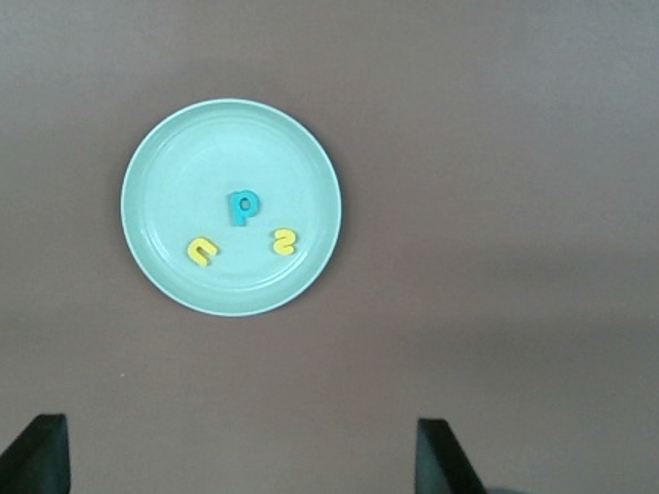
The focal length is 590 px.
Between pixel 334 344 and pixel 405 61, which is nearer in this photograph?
pixel 405 61

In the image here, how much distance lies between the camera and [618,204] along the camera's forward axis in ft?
1.870

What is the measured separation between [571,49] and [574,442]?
1.261 feet

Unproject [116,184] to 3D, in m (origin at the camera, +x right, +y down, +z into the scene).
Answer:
(-0.200, -0.059, 0.541)

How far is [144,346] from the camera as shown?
57.8 centimetres

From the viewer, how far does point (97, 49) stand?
514 mm

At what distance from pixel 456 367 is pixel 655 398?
0.201 metres

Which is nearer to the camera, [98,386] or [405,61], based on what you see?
[405,61]

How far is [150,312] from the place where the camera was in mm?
571

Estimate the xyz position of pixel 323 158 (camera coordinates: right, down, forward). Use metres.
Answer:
(-0.006, -0.079, 0.522)

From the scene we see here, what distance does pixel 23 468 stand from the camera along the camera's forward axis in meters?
0.121

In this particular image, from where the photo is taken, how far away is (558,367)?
603mm

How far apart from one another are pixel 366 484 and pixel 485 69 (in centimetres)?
42.5

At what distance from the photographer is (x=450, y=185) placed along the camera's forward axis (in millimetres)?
558

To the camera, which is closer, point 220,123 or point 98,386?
point 220,123

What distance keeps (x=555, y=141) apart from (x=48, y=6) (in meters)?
0.478

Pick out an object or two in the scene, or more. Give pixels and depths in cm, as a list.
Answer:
- green plate (178, 161): 53.2 cm

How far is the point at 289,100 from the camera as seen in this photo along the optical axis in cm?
53.3
